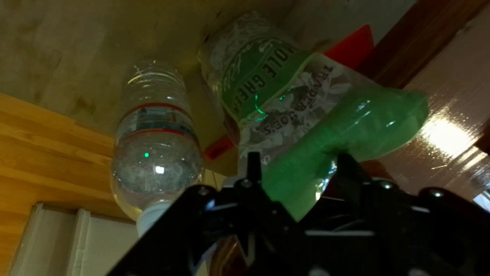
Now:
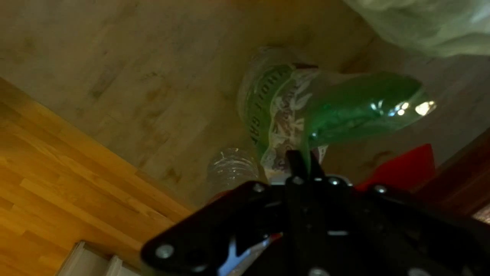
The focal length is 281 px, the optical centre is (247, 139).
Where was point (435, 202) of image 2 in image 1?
[374, 76]
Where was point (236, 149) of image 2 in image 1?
[154, 61]
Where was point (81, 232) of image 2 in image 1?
[35, 194]
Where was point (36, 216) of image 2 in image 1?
out of view
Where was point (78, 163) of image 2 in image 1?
[2, 123]
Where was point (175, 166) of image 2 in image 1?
[84, 94]
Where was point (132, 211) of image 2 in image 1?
[84, 162]
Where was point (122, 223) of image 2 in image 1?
[77, 177]
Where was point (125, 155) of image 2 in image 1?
[10, 90]
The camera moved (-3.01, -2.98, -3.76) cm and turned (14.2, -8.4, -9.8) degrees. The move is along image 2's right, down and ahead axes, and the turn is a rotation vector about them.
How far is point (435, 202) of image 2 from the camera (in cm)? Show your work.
Same point in image 1: (374, 76)
Lens distortion: small
Corrected for the turn = (374, 76) rotated by (-14.2, 8.4, 9.8) degrees = (429, 172)
Parallax in y = 172 - 202 = -30 px
Pixels from centre = 172 - 139 = 33 px
Depth = (focal length × move down - pixels from centre × move ahead) / parallax = (281 × (-2.98) - 33 × (-3.76)) / (-30) = (-837.38 - (-124.08)) / (-30) = -713.3 / (-30) = 23.8 cm
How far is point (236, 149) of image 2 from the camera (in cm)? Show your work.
Same point in image 1: (154, 61)
Lens distortion: small
Corrected for the turn = (154, 61) rotated by (-14.2, 8.4, 9.8) degrees = (208, 124)
Parallax in x = 208 - 236 = -28 px
Pixels from centre = 208 - 247 = -39 px
Depth = (focal length × move right - pixels from centre × move ahead) / parallax = (281 × (-3.01) - (-39) × (-3.76)) / (-28) = (-845.81 - 146.64) / (-28) = -992.45 / (-28) = 35.4 cm
